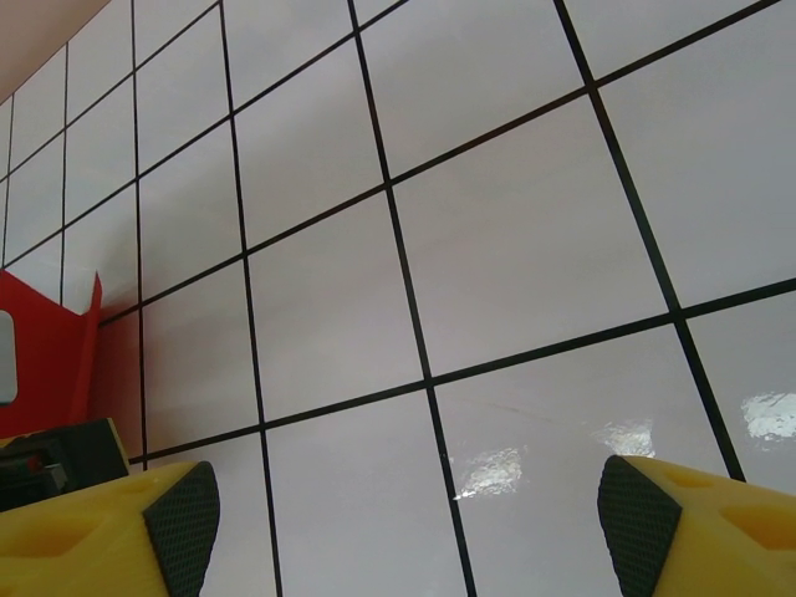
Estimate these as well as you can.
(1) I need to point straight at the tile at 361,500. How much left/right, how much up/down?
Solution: Move 1.9 centimetres left and 10.6 centimetres down to align with the tile at 361,500.
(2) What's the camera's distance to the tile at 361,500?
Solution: 22.1 centimetres, roughly.
